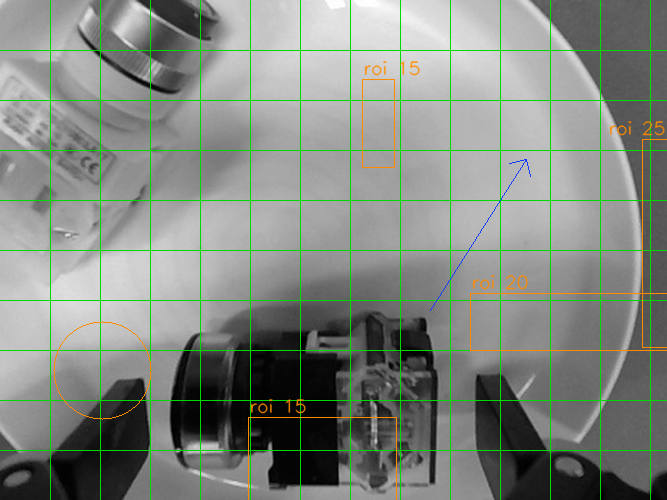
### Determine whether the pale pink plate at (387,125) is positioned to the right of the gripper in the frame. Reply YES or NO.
YES

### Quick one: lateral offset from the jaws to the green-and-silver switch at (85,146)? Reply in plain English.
It's 4.8 cm left.

